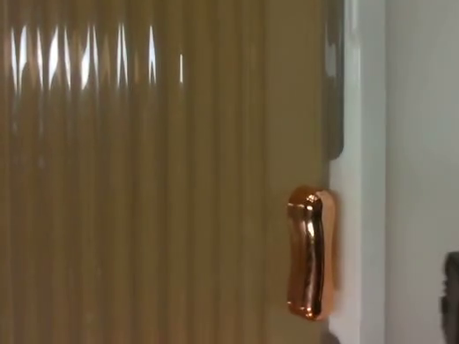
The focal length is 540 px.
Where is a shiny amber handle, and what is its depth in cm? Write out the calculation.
Pixel: (310, 205)
Opposite edges: (311, 188), (311, 319)
Apparent span = 319 - 188 = 131 px
Real span: about 4.6 cm
Depth = focal length * real span / apparent span = 540 * 4.6 / 131 = 19.0 cm
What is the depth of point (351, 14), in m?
0.172
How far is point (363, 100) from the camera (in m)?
0.175
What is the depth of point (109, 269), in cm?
16.7
